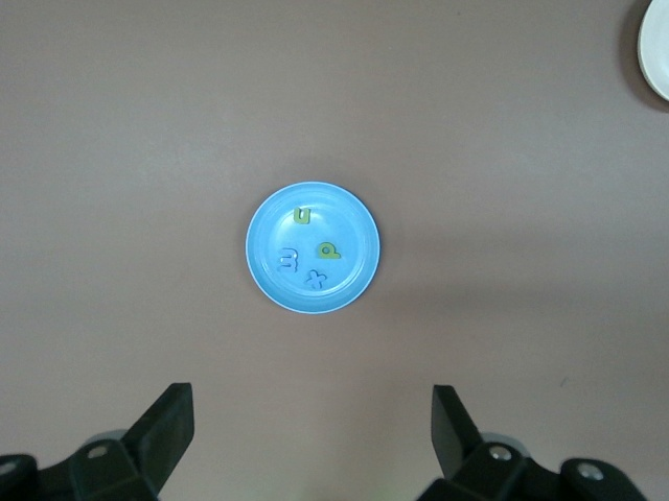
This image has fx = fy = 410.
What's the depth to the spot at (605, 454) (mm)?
Approx. 688 millimetres
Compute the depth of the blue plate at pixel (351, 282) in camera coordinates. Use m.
Approx. 0.627 metres
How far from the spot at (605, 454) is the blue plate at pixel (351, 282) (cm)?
Approx. 53.4 centimetres
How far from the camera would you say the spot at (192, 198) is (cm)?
Approx. 61.8 centimetres
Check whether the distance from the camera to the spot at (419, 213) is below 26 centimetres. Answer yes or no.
No
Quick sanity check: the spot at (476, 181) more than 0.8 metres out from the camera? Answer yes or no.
No
